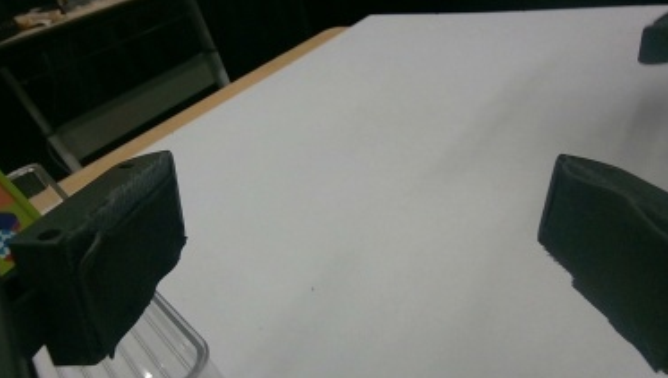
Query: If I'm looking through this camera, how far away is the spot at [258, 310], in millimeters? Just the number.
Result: 224
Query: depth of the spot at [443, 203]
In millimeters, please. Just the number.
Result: 261
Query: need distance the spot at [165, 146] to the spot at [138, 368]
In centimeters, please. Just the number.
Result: 27.6
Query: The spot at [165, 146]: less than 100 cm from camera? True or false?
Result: True.
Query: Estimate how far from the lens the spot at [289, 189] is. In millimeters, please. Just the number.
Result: 314
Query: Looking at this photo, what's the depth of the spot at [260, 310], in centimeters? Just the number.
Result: 22.4
